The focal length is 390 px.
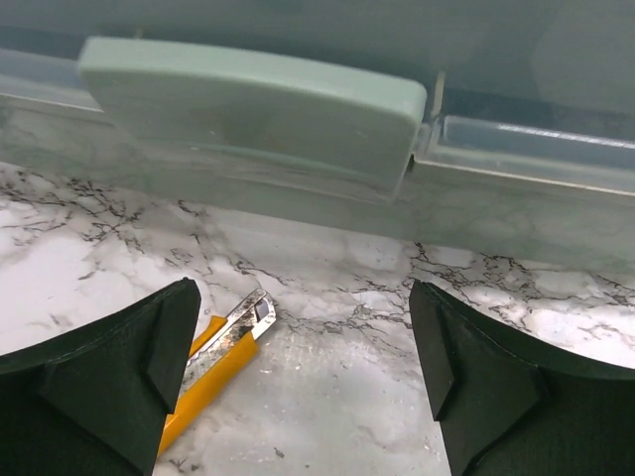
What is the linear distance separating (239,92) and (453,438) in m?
0.105

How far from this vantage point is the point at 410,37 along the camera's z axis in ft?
0.299

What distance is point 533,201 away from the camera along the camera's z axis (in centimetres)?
13.8

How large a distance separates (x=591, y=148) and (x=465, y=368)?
69mm

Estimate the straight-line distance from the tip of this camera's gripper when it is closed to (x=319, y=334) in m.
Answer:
0.063

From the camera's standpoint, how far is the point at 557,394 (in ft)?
0.193

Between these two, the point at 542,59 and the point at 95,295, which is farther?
the point at 95,295

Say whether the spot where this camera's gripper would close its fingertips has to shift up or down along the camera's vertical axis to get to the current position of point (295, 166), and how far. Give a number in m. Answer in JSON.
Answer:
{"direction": "up", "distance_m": 0.043}

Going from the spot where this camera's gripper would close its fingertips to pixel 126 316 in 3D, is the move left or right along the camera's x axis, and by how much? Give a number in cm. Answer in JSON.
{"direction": "left", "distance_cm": 4.6}

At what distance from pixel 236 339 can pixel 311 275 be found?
0.174 ft

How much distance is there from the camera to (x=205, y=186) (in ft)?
0.643

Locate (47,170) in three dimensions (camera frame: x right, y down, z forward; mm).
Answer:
(-164, -43, 230)

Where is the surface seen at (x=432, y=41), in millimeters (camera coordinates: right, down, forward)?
(26, -47, 91)

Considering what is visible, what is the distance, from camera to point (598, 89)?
0.094m

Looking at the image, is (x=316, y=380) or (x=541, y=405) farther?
(x=316, y=380)

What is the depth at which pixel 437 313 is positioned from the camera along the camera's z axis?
0.117 metres

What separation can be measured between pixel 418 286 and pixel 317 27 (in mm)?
90

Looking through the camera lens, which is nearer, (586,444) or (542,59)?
(586,444)

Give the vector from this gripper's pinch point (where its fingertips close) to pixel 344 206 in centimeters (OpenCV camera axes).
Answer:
(1.8, -3.6, 3.4)

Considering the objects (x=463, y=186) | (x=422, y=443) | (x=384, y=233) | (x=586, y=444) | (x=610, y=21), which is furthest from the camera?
(x=384, y=233)

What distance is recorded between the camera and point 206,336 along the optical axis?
0.628ft

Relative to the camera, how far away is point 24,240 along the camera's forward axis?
22.9 centimetres

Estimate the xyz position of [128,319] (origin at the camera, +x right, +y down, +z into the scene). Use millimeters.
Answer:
(-51, 20, 102)

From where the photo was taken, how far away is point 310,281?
0.705 ft

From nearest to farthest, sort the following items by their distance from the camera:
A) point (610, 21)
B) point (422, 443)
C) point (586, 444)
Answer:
point (586, 444)
point (610, 21)
point (422, 443)

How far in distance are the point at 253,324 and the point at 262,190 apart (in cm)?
6.7

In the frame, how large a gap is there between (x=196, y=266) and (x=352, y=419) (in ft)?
0.384
